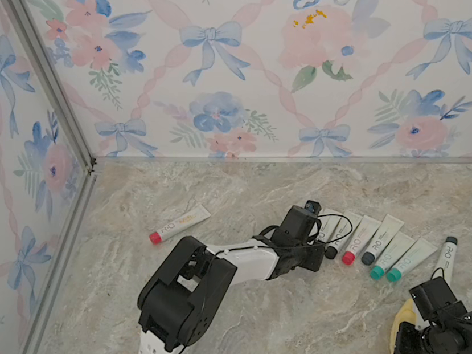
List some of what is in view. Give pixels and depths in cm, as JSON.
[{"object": "dark green cap toothpaste tube", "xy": [391, 224], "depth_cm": 109.0}]
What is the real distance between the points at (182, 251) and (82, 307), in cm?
48.5
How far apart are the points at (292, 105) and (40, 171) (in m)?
0.652
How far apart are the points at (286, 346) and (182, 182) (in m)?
0.539
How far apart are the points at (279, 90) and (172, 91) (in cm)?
27.7
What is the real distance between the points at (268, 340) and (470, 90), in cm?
79.7
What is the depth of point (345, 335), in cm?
91.1
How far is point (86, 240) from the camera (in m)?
1.061
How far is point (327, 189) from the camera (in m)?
1.168
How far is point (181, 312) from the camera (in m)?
0.561
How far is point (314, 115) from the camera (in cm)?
114.6
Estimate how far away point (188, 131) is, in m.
1.189
